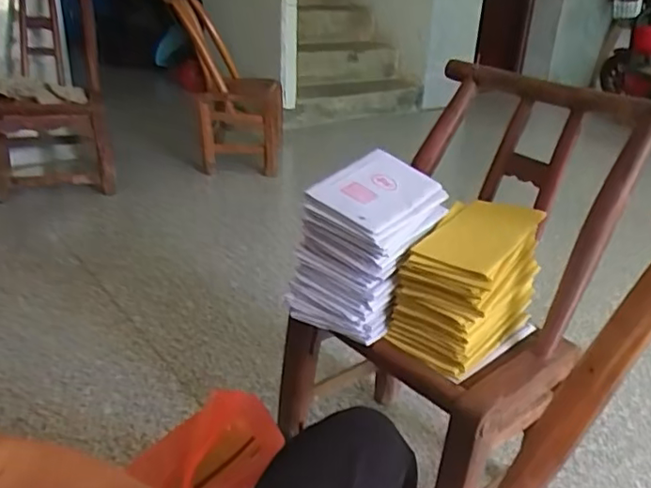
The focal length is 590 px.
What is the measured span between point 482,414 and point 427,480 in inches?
15.52

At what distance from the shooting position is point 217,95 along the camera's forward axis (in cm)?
221.8

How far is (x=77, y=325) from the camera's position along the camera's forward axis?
1391mm

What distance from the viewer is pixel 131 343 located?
4.407ft

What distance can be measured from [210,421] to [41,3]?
70.72 inches

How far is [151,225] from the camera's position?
1.96 metres

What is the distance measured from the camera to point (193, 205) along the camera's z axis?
2072 millimetres

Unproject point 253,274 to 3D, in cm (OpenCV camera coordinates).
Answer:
(-19.8, 8.4, 165.1)

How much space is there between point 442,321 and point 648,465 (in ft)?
2.05

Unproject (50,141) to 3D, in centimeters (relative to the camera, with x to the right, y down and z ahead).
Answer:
(-98.9, -37.1, 221.0)

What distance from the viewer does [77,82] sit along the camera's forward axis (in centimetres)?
213.9

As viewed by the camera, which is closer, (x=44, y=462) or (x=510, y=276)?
(x=44, y=462)

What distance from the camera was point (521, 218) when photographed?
0.89 m

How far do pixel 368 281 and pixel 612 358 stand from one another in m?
0.40

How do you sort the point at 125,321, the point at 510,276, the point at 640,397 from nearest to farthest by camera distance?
1. the point at 510,276
2. the point at 640,397
3. the point at 125,321

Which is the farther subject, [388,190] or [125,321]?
[125,321]

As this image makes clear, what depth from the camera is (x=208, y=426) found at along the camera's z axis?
828mm

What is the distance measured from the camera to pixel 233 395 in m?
0.84

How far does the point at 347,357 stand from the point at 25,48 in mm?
1589

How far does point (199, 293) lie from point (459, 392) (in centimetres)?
95.6

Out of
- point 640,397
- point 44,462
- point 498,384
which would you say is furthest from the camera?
point 640,397

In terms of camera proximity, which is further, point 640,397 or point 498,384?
point 640,397

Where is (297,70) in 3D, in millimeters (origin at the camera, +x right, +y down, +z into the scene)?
(-131, -816, 2813)
